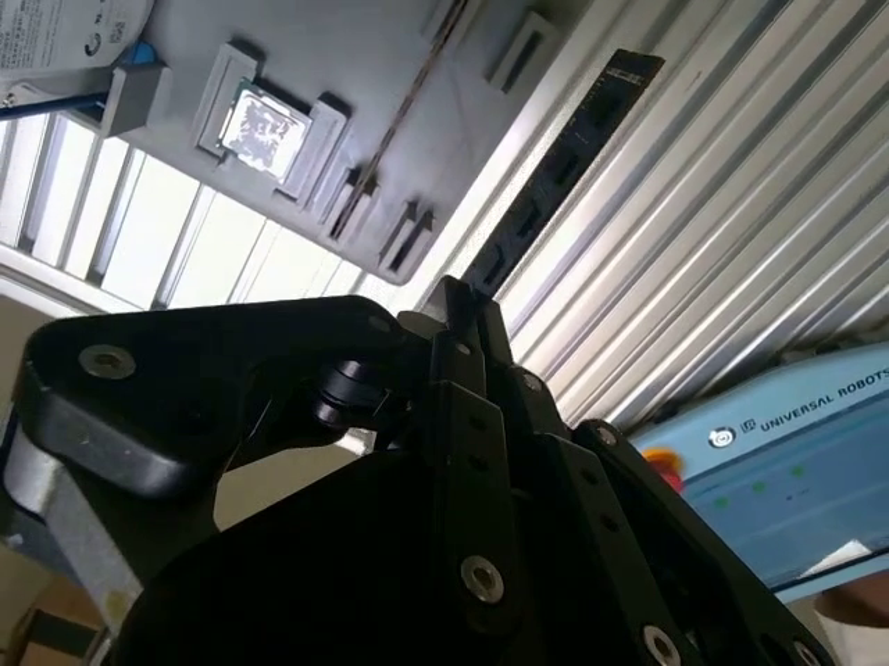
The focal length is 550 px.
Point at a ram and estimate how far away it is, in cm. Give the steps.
Location: (556, 167)
Edges: (473, 286), (642, 54)
Size in the image = √((642 − 473)² + (286 − 54)²) = 287 px
Physical size ≈ 6.9 cm
Distance = focal length × physical size / size in the image = 550 × 6.9 / 287 = 13.2 cm
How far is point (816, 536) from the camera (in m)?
0.403
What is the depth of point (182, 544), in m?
0.065
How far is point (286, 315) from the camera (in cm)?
10.0
